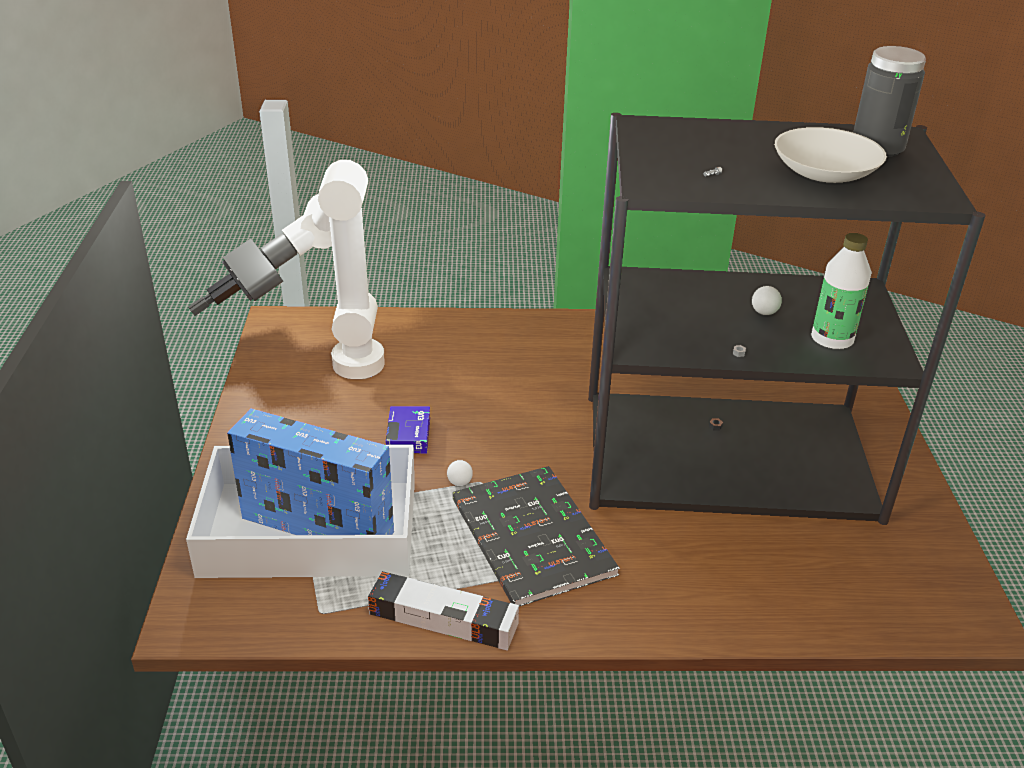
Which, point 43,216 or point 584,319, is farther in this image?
point 43,216

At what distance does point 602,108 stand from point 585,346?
2.674ft

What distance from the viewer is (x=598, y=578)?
1.501 meters

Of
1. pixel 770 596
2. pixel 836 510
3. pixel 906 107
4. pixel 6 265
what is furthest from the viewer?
pixel 6 265

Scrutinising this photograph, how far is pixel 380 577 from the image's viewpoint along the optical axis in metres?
1.448

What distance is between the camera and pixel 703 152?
4.735 ft

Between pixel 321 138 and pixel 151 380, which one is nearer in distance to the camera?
pixel 151 380

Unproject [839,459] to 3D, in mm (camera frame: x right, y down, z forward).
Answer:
(528, 122, 1711)

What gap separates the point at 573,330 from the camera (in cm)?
202.7

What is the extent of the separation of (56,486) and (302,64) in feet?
10.222

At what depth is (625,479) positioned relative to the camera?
1.660 m

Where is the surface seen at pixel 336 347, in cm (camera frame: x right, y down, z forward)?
(-31.4, -6.5, 190.2)

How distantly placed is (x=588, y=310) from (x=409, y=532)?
0.734 m

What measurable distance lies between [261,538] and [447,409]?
0.466 metres

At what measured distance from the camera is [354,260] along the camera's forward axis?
176.2 cm

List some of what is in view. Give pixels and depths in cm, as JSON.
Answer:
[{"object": "box", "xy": [444, 610], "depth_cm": 140.3}, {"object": "ball", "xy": [766, 300], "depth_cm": 155.7}]

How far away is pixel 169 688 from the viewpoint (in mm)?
2180

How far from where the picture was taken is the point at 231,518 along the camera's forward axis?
158.5 centimetres
